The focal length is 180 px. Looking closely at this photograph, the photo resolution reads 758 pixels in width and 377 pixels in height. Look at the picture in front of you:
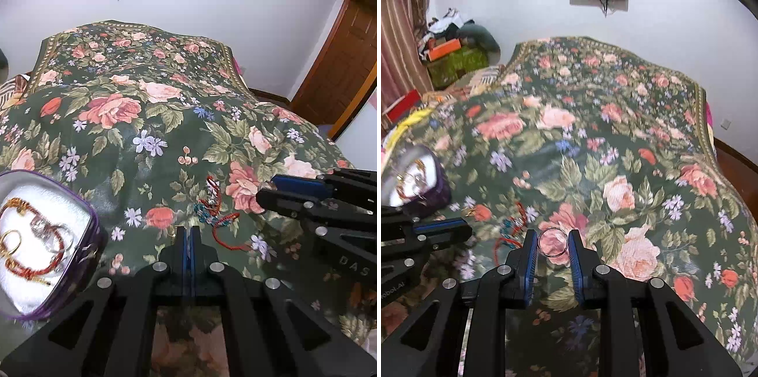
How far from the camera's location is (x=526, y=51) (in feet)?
1.544

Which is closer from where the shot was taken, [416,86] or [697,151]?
[697,151]

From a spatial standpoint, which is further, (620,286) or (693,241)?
(693,241)

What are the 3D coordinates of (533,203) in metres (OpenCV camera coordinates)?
(-0.034, 0.014, 0.168)

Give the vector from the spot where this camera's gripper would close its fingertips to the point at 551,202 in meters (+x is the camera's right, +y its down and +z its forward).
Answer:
(-0.004, -0.026, 0.039)

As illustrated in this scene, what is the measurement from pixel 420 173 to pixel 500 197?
10.8cm

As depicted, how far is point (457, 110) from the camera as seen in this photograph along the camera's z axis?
0.824 feet

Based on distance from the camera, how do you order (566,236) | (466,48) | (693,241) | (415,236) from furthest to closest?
(466,48)
(566,236)
(693,241)
(415,236)

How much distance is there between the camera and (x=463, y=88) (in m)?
0.760

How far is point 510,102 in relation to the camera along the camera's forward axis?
0.762ft

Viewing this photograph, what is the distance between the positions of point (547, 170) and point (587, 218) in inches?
2.38

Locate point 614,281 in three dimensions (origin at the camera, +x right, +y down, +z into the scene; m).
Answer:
(0.020, 0.040, 0.069)

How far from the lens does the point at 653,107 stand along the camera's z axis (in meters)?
0.441

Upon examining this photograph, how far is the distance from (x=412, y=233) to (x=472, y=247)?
0.060m

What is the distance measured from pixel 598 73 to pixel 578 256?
539 mm

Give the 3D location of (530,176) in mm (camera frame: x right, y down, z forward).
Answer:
(-38, -12, 174)

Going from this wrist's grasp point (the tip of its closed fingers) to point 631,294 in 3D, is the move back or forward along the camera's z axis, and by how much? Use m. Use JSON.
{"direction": "back", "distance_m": 0.063}

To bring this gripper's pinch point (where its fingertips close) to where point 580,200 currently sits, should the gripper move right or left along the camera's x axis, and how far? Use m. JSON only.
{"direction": "right", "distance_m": 0.024}

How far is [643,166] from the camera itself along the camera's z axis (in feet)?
0.582

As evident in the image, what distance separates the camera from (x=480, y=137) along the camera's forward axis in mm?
192

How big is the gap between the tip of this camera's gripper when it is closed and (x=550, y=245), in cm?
2.6

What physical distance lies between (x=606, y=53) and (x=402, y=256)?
0.751 m

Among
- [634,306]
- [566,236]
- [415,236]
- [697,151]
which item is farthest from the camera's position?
[697,151]

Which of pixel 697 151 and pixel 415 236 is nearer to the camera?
pixel 415 236

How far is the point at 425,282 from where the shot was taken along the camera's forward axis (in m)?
0.110

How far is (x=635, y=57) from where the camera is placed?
49.8cm

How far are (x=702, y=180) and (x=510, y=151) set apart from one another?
21.3 centimetres
